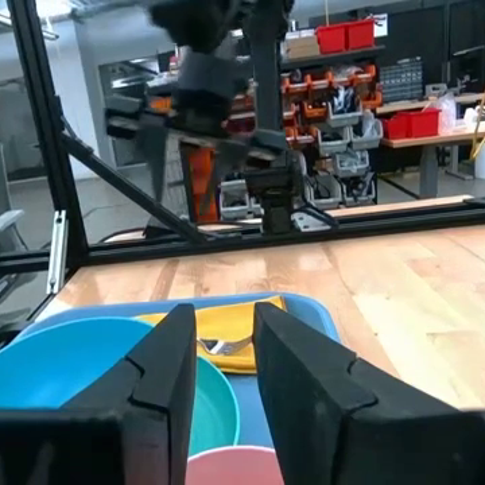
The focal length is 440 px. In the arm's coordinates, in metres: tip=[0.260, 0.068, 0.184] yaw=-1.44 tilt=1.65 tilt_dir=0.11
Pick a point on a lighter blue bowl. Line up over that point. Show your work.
Lighter blue bowl: pixel (50, 364)
Going straight down, the gripper lands: below the picture
Error right in the picture ≈ -0.146 m
Error up in the picture ≈ 0.234 m
Picture right, in the arm's axes = (cos(yaw), sin(yaw)) = (cos(-1.44), sin(-1.44)) = (0.130, -0.991)
Picture up, in the arm's axes = (-sin(yaw), cos(yaw)) = (0.991, 0.130)
Move = error right × picture right + error up × picture up = -0.146 × (0.130, -0.991) + 0.234 × (0.991, 0.130) = (0.213, 0.175) m
Goal = tip + move = (0.260, 0.068) + (0.213, 0.175) = (0.473, 0.243) m
Distance to move = √(0.213² + 0.175²) = 0.276 m
Lined up before the move (within 0.02 m)? 0.276 ≥ 0.02, so no
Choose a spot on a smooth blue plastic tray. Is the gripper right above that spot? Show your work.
Smooth blue plastic tray: pixel (302, 305)
Going straight down, the gripper lands: below the picture
Error right in the picture ≈ 0.100 m
Error up in the picture ≈ 0.345 m
Picture right, in the arm's axes = (cos(yaw), sin(yaw)) = (cos(-1.44), sin(-1.44)) = (0.130, -0.991)
Picture up, in the arm's axes = (-sin(yaw), cos(yaw)) = (0.991, 0.130)
Move = error right × picture right + error up × picture up = 0.100 × (0.130, -0.991) + 0.345 × (0.991, 0.130) = (0.355, -0.054) m
Goal = tip + move = (0.260, 0.068) + (0.355, -0.054) = (0.615, 0.014) m
Distance to move = √(0.355² + (-0.054)²) = 0.359 m
Lined up (within 0.02 m)? 0.359 ≥ 0.02, so no
